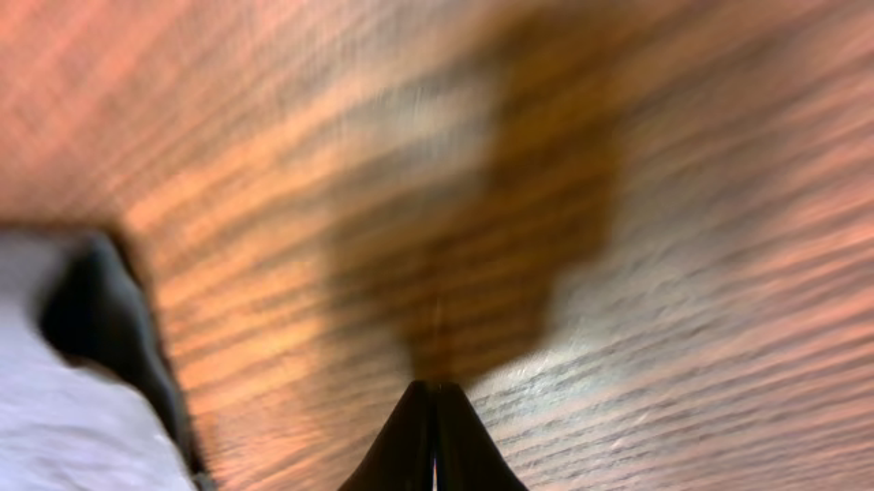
fingertip-to-grey cloth @ (83, 435) distance: 103 mm
